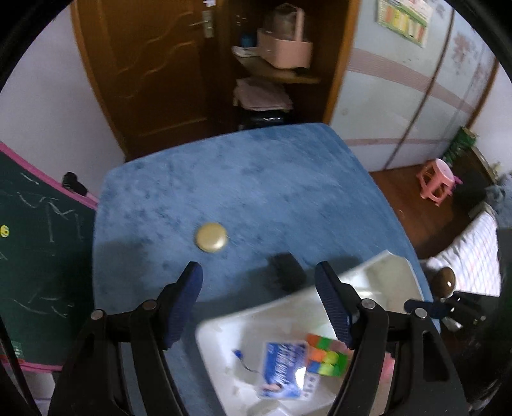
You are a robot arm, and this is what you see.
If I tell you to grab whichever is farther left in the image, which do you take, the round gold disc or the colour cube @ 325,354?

The round gold disc.

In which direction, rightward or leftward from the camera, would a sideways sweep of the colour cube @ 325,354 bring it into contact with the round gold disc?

Leftward.

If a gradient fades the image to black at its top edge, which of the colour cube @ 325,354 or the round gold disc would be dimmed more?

The round gold disc.

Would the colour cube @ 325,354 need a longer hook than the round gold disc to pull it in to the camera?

No.

